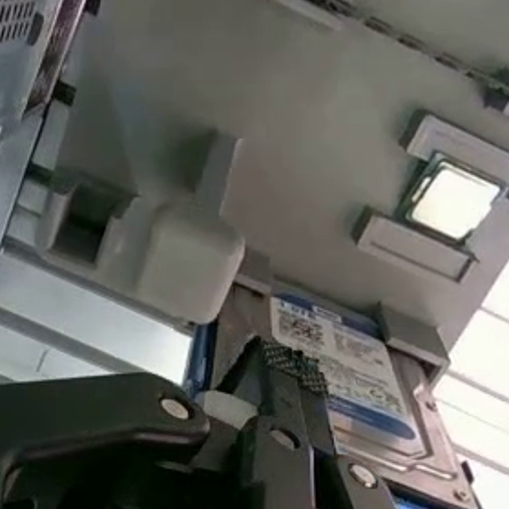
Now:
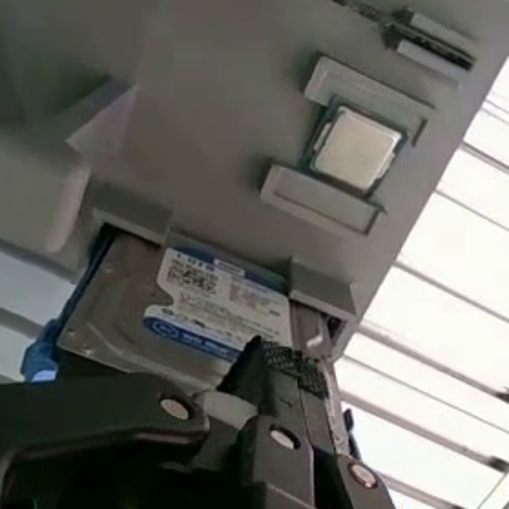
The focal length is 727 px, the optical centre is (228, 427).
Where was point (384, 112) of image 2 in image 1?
[483, 167]
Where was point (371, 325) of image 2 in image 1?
[458, 368]
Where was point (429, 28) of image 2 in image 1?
out of view
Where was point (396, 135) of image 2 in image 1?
[494, 189]
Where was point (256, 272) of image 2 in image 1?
[350, 317]
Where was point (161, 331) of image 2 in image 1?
hidden
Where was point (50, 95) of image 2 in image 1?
[155, 147]
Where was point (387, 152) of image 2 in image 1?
[484, 204]
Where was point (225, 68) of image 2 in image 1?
[329, 123]
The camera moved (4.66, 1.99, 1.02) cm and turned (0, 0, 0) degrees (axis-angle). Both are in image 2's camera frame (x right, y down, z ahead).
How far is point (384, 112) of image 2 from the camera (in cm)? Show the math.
Same point in image 1: (483, 167)
Lens distortion: small
Without the rotation = (483, 167) rotated by (0, 0, 0) degrees = (483, 167)
Shift in x = 483 - 384 = 99 px
Pixels from centre = 483 - 228 = 255 px
Depth = (focal length × move right - pixels from centre × move ahead) / shift = (727 × 4.66 - 255 × 1.02) / 99 = (3387.82 - 260.1) / 99 = 3127.72 / 99 = 31.6 cm
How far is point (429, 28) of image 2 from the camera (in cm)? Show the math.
Same point in image 1: out of view, so can't triangulate
Depth by eye ≈ 28.1 cm
